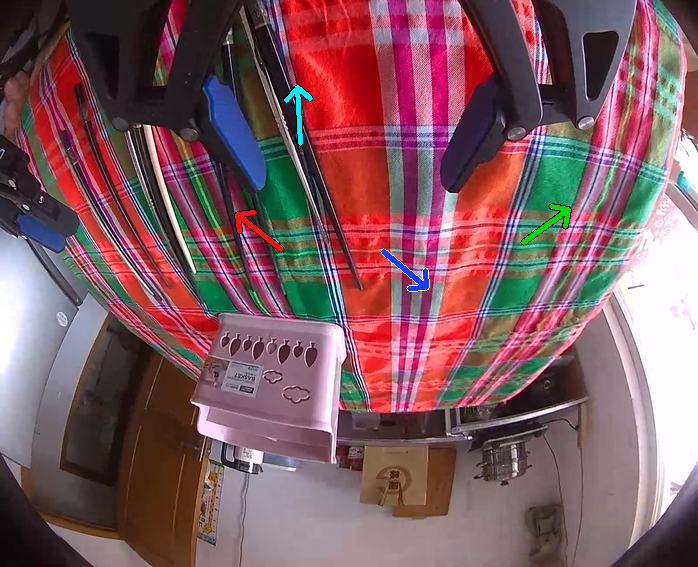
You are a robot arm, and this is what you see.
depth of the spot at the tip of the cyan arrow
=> Approximately 4.5 inches.
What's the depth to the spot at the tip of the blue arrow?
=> Depth: 8.3 inches.
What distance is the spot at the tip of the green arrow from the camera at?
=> I'd say 5.7 inches.
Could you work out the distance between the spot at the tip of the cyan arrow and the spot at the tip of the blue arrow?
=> It comes to 6.7 inches.
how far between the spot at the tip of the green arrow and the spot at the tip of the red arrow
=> ~9.5 inches
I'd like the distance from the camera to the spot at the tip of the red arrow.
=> The camera is 7.0 inches from the spot at the tip of the red arrow.
